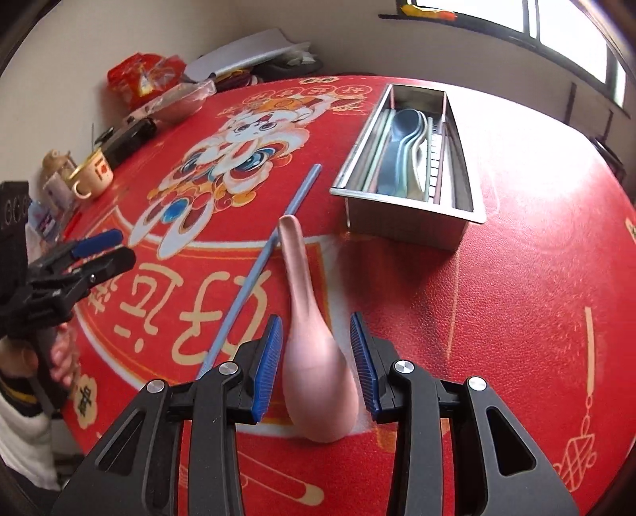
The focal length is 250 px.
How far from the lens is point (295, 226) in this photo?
175mm

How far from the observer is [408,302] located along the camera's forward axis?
141 millimetres

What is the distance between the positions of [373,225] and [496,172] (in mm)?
172

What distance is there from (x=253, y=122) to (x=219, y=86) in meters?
0.60

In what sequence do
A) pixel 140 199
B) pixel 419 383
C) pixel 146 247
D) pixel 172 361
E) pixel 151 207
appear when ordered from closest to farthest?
1. pixel 419 383
2. pixel 172 361
3. pixel 146 247
4. pixel 151 207
5. pixel 140 199

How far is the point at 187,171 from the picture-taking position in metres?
0.30

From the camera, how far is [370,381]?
0.07 m

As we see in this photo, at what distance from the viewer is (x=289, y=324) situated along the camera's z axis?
146 millimetres

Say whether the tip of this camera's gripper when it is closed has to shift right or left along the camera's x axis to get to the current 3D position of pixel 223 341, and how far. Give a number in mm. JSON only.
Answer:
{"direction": "left", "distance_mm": 60}

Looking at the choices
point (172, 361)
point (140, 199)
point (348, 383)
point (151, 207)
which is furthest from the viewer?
point (140, 199)

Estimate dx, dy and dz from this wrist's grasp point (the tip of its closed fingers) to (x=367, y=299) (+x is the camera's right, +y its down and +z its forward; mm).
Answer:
(32, -15, 18)

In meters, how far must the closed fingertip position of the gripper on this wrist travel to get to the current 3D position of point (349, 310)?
0.03

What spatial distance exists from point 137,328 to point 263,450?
0.466 ft

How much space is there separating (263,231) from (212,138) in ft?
0.90

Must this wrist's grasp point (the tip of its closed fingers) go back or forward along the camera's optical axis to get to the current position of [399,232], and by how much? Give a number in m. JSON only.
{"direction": "forward", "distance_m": 0.029}

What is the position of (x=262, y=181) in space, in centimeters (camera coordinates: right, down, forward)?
(-5.2, -8.5, 23.8)

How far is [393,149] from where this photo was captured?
7.45 inches

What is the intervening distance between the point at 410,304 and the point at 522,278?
0.09 metres

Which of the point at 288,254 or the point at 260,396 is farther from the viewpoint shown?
the point at 288,254

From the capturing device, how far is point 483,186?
0.18 metres

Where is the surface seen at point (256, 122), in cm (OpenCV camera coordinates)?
(-9.4, -23.5, 35.0)

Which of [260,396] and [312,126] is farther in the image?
[312,126]

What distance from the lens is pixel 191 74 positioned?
0.69 m

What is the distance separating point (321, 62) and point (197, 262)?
119.4 cm

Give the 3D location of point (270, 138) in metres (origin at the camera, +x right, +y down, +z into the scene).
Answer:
(-0.059, -0.170, 0.298)

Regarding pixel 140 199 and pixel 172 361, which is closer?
pixel 172 361

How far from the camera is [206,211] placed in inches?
8.99
